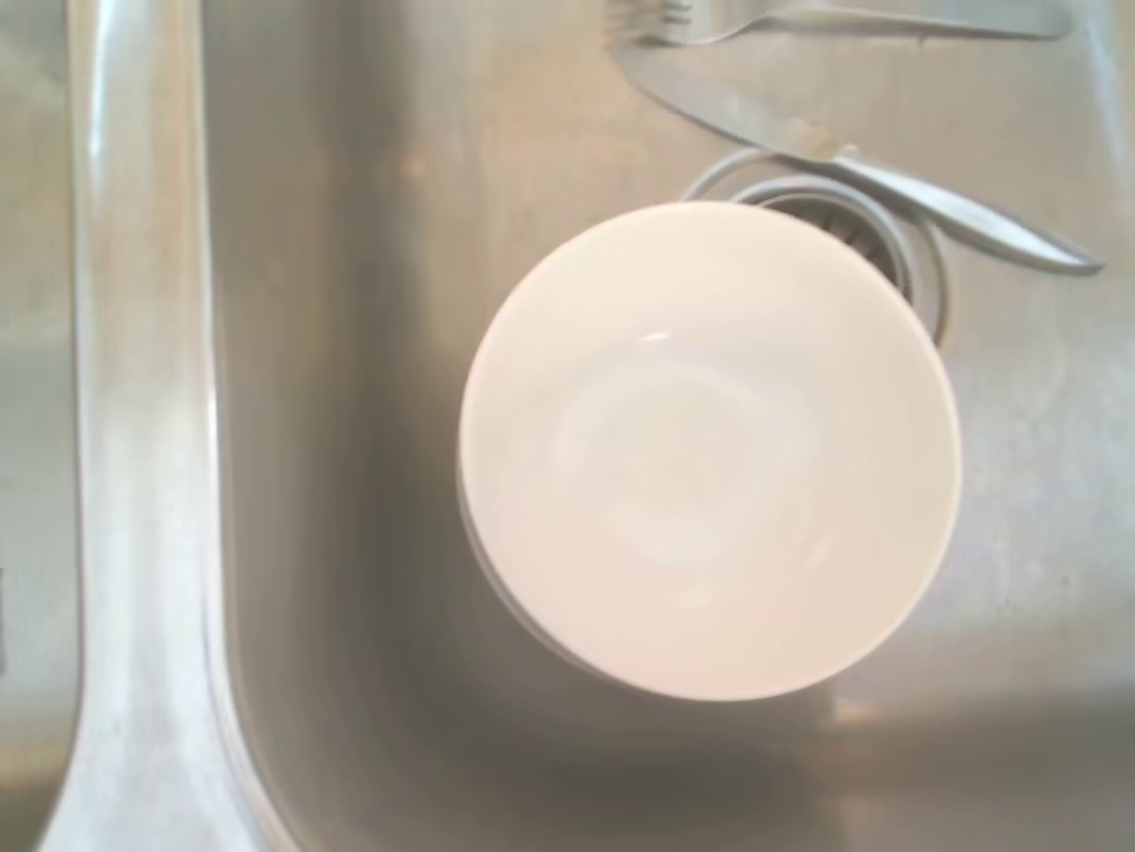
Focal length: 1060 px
**Not the length, the width: how wide is the bowl at pixel (710, 449)?
A) 152mm
B) 45mm
C) 82mm**
A

**how far away is the bowl at pixel (710, 449) from the camera in this shot
A) 162mm
B) 35mm
C) 351mm
D) 75mm**
C

